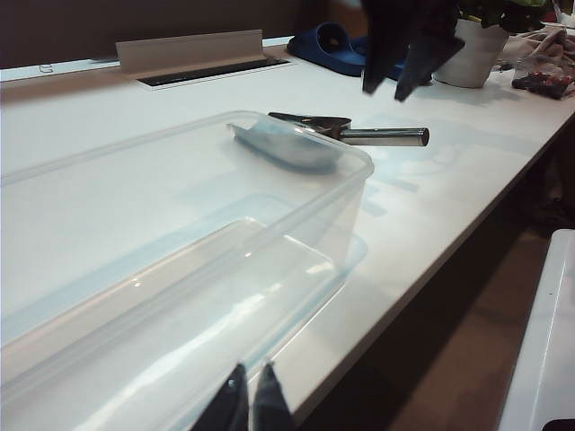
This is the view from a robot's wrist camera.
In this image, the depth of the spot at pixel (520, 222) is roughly 1968 millimeters.
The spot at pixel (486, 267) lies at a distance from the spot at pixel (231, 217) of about 1519 millimeters.
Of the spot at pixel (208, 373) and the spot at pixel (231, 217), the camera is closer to the spot at pixel (208, 373).
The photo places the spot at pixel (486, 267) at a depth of 1646 millimeters.
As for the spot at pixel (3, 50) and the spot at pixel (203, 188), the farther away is the spot at pixel (3, 50).
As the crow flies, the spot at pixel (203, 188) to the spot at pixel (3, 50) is 459 millimeters.
